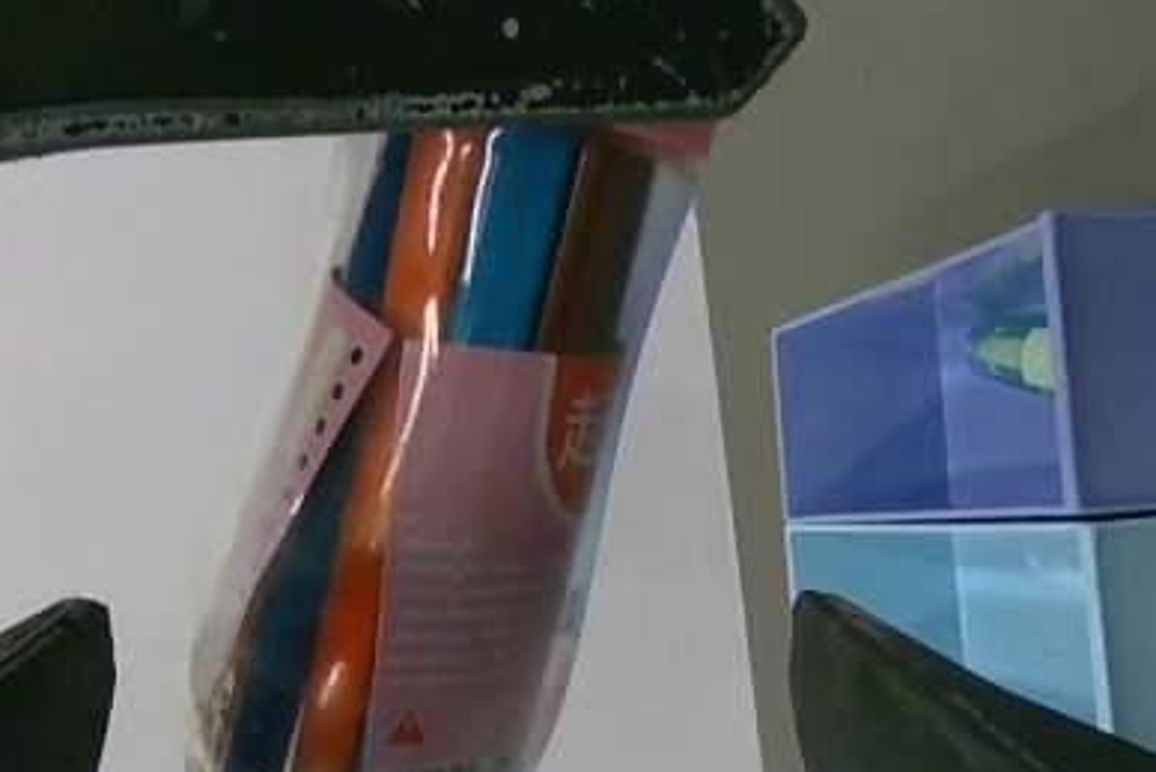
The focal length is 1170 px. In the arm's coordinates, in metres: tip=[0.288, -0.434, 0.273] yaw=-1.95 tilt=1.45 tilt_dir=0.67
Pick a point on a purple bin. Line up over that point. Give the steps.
Purple bin: pixel (1109, 359)
Spot straight below the gripper: (445, 622)
Offset right in the picture ≈ -0.117 m (measured parallel to the ground, though from here the point appears right of the landing spot)
Offset up in the picture ≈ -0.003 m
Picture right, in the arm's axes = (cos(yaw), sin(yaw)) = (cos(-1.95), sin(-1.95)) = (-0.370, -0.929)
Picture up, in the arm's axes = (-sin(yaw), cos(yaw)) = (0.929, -0.370)
Move = offset right × picture right + offset up × picture up = -0.117 × (-0.370, -0.929) + (-0.003) × (0.929, -0.370) = (0.041, 0.110) m
Goal = tip + move = (0.288, -0.434) + (0.041, 0.110) = (0.329, -0.324) m
Distance to move = √(0.041² + 0.110²) = 0.117 m
Lined up to begin with (within 0.02 m)? 0.117 ≥ 0.02, so no
